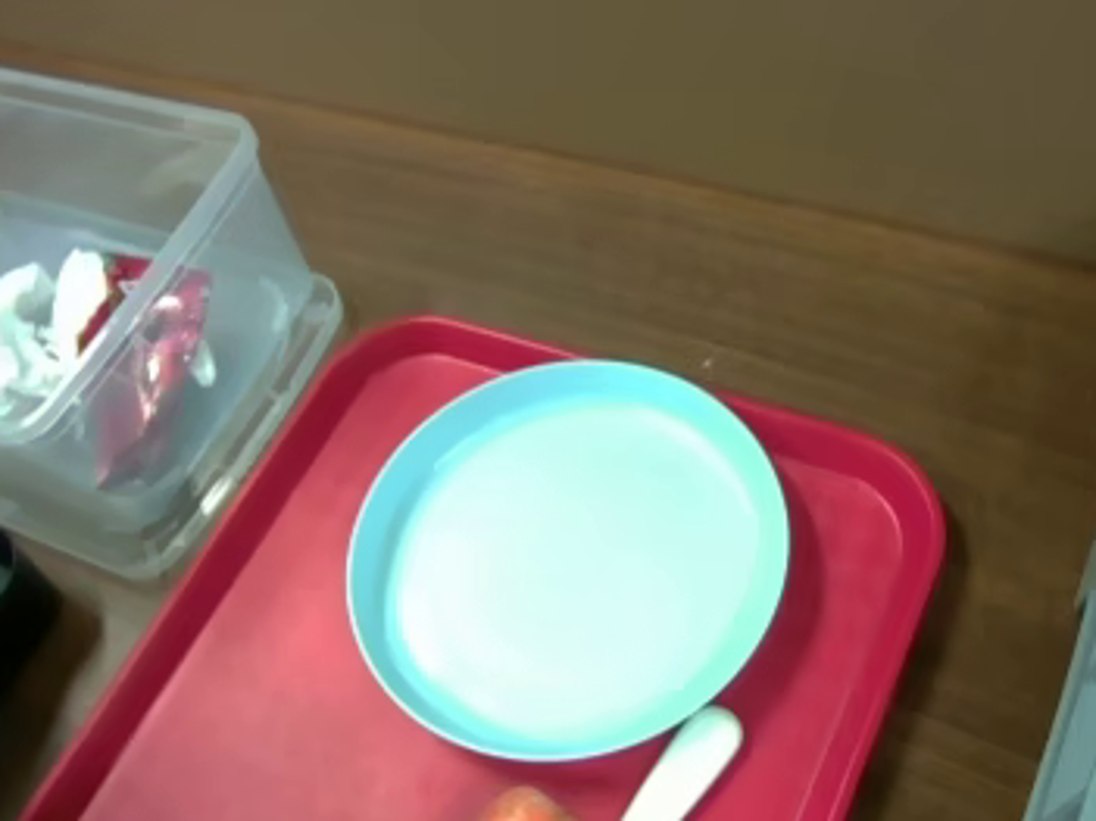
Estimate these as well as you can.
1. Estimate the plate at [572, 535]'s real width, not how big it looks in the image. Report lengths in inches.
roughly 7.2 in
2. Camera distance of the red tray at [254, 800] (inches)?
roughly 16.2 in
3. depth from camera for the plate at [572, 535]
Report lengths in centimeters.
roughly 43.7 cm
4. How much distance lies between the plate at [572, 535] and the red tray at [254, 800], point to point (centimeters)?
roughly 17.1 cm
